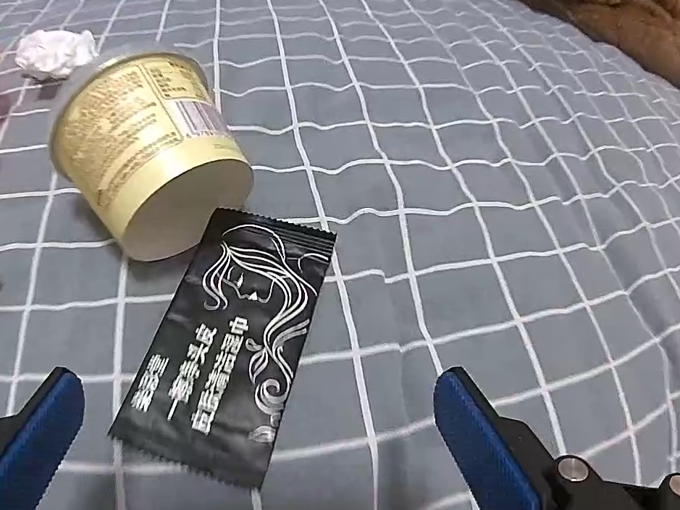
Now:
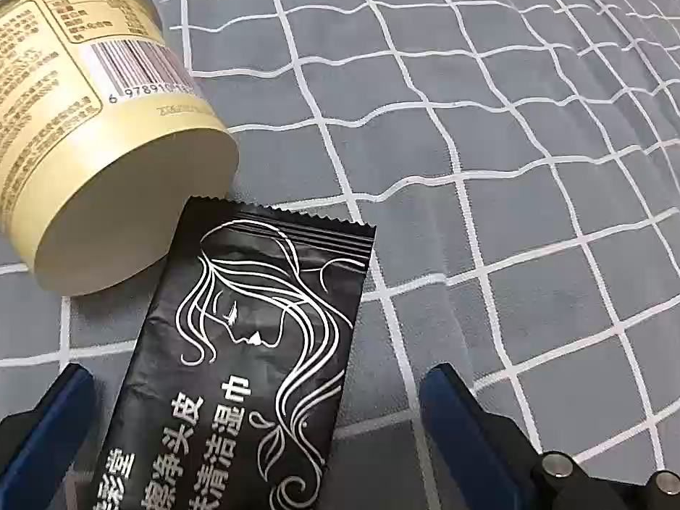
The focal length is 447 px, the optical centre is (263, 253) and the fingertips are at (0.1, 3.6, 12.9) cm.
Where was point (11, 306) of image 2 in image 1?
[79, 269]
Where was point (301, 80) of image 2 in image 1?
[298, 138]
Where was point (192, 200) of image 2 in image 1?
[218, 209]
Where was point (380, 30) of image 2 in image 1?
[360, 105]
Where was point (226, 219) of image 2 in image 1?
[240, 223]
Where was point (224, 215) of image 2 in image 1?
[239, 220]
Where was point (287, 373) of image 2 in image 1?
[272, 318]
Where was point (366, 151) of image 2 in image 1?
[337, 190]
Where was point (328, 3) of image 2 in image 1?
[323, 82]
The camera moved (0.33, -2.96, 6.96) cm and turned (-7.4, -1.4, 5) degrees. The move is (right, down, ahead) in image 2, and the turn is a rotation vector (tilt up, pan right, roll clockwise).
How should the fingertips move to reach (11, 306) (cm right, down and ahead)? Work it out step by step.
In image 1: (79, 269)
Lens distortion: too large to triangulate
Depth ≈ 13.5 cm
Right of the camera ≈ -8.6 cm
Down from the camera ≈ 1.8 cm
Offset = (right, down, depth) − fingertips = (-8.6, 1.8, 13.5) − (0.1, 3.6, 12.9) = (-8.7, -1.8, 0.6) cm
Between the fingers? no
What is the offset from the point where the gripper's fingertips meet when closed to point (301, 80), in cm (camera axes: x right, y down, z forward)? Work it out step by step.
In image 1: (298, 138)
Lens distortion: too large to triangulate
Depth ≈ 17.6 cm
Right of the camera ≈ 1.6 cm
Down from the camera ≈ -7.2 cm
Offset = (right, down, depth) − fingertips = (1.6, -7.2, 17.6) − (0.1, 3.6, 12.9) = (1.5, -10.8, 4.7) cm
Between the fingers? no
